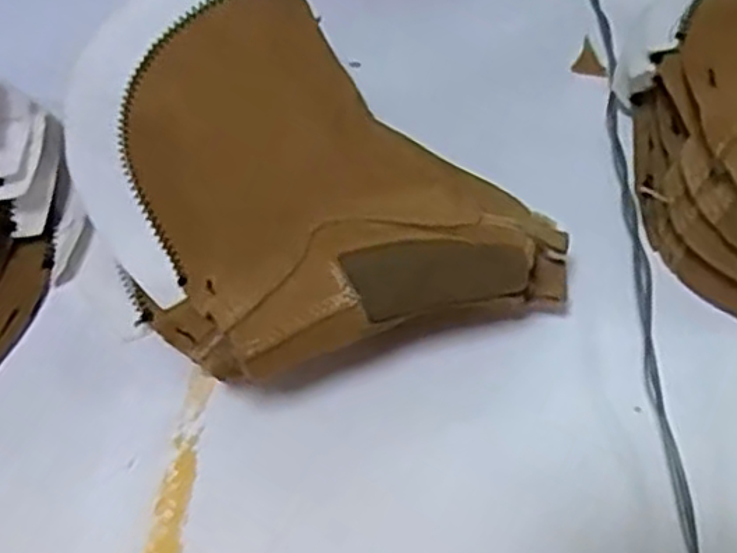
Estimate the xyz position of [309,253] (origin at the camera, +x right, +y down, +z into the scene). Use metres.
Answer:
(-0.026, -0.010, 0.381)

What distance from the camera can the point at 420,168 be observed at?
0.435 m

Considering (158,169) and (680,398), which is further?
(158,169)

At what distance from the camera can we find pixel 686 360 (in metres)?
0.412

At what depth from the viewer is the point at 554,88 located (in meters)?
0.622

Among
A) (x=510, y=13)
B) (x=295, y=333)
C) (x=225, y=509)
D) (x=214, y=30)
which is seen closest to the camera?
(x=295, y=333)

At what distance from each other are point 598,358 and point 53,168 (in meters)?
0.300

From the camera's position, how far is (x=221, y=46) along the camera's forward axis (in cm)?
42.9

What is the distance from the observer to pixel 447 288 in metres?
0.374

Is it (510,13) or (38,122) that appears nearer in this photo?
(38,122)

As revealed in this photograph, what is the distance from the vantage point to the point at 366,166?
431 millimetres

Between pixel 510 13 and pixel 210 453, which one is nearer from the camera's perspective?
pixel 210 453

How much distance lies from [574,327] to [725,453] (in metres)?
0.089

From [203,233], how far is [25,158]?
4.31 inches

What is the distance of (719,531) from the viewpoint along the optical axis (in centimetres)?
37.1

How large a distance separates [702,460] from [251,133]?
25.3cm

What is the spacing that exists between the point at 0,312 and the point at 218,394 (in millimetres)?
126

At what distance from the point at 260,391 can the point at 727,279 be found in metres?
0.228

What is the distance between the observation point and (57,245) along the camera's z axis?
47.3cm

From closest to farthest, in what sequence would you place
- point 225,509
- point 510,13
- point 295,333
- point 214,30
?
point 295,333 < point 225,509 < point 214,30 < point 510,13

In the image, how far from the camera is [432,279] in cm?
37.0

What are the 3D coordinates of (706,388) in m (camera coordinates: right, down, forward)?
(0.154, 0.051, 0.407)

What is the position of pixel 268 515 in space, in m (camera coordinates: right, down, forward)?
(-0.044, 0.106, 0.389)
